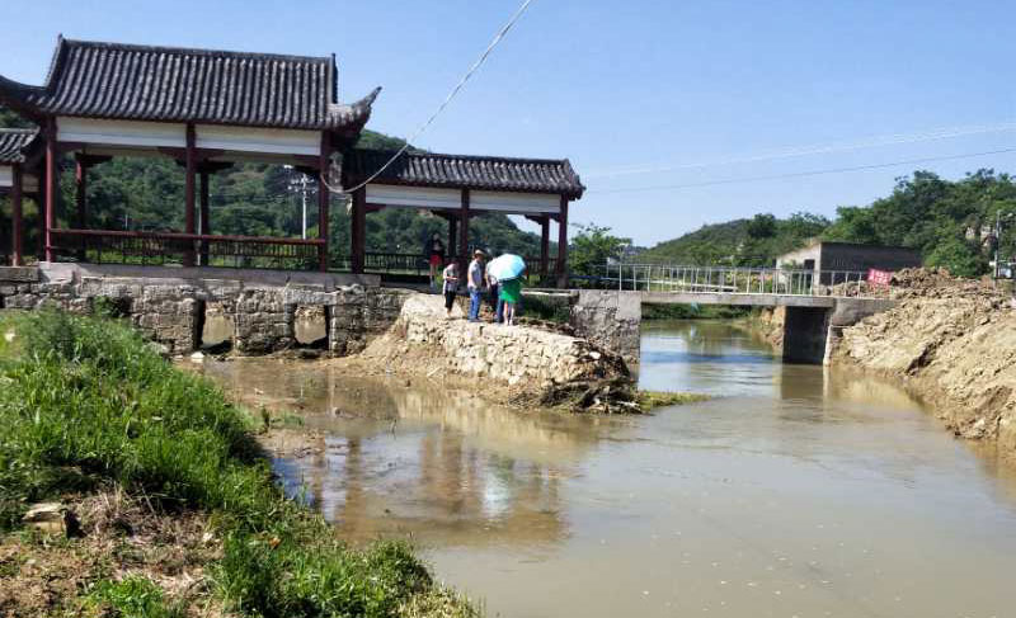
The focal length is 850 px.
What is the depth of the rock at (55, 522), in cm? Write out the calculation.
Endpoints: (23, 515), (81, 530)
Actual size ≈ 35.4 cm
Apparent size = √((81 − 23)² + (530 − 515)²) = 60 px
Distance = focal length × actual size / apparent size = 850 × 35.4 / 60 = 501.5 cm
